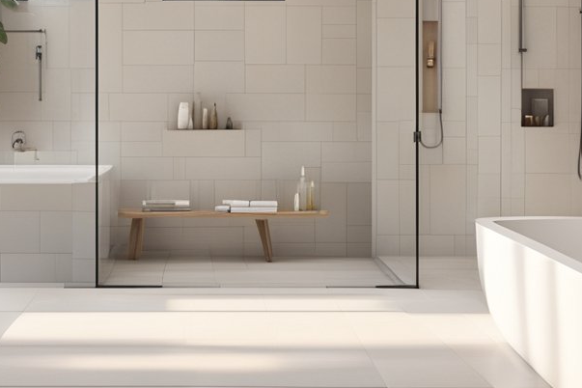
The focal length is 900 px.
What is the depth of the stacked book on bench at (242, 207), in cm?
561.3
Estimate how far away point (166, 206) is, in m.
5.578
